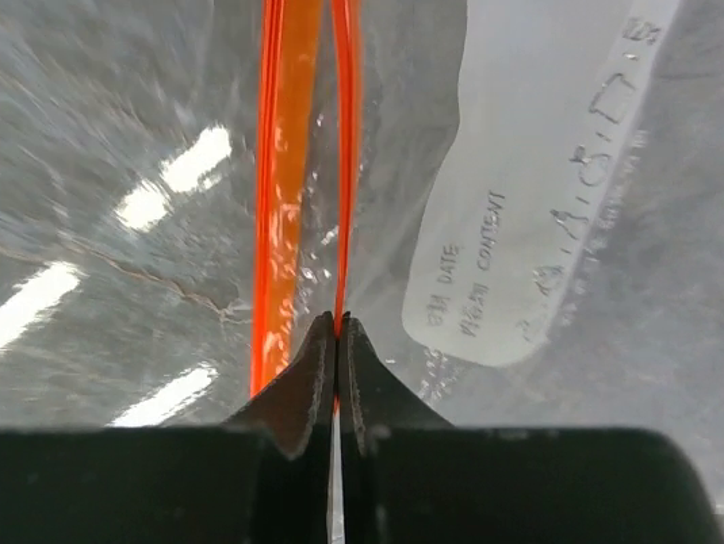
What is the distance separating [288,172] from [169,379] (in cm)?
9.1

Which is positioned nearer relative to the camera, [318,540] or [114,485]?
[114,485]

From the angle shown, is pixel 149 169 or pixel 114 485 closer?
pixel 114 485

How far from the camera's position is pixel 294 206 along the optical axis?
15.2 centimetres

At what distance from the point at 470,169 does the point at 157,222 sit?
9.3 centimetres

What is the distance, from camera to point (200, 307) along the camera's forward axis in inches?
6.75

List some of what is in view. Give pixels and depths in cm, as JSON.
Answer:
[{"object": "zipper", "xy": [345, 133], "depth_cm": 14.1}]

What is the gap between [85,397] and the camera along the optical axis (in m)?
0.188

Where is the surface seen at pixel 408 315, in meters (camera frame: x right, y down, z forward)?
(0.016, 0.015, 0.183)

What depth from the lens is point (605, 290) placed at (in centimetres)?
18.7

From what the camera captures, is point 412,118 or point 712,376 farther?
point 712,376

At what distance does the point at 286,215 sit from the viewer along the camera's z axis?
0.153 metres

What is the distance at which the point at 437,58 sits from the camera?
136 millimetres

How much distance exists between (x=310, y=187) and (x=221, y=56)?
42 millimetres

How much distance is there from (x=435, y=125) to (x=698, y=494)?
125 millimetres

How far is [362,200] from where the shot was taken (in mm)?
156

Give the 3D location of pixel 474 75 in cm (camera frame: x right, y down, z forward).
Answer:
(3.0, -5.2, 13.9)

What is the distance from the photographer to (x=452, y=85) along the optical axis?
140mm
